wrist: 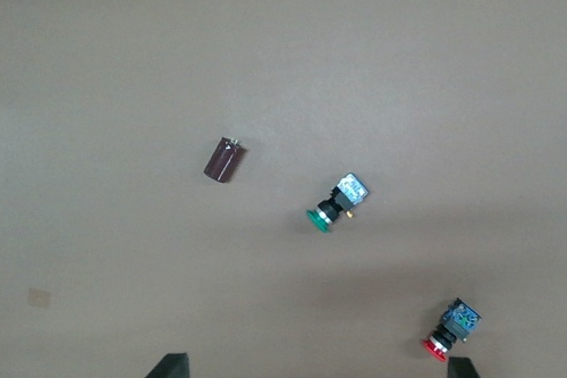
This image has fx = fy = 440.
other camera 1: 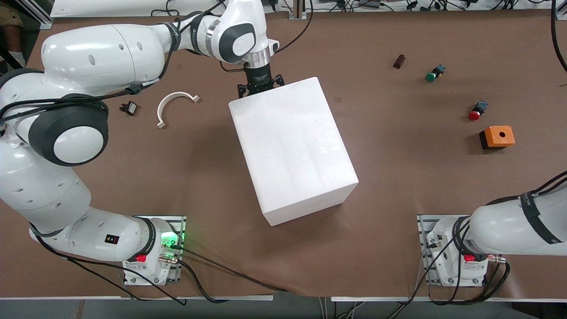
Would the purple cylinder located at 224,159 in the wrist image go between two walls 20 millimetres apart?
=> no
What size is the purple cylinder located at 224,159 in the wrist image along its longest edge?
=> 56 millimetres
